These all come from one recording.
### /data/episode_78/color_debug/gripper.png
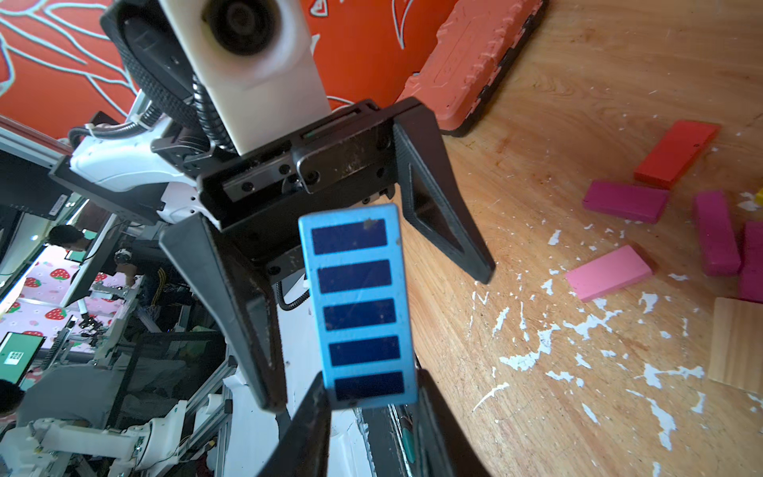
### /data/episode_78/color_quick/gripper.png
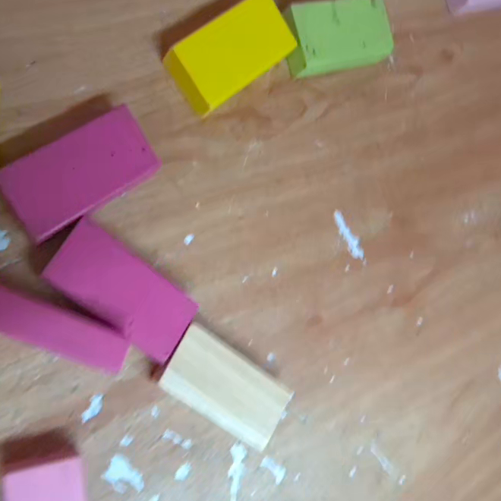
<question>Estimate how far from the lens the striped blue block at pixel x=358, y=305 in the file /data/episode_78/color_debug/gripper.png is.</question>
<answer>About 83 mm.</answer>
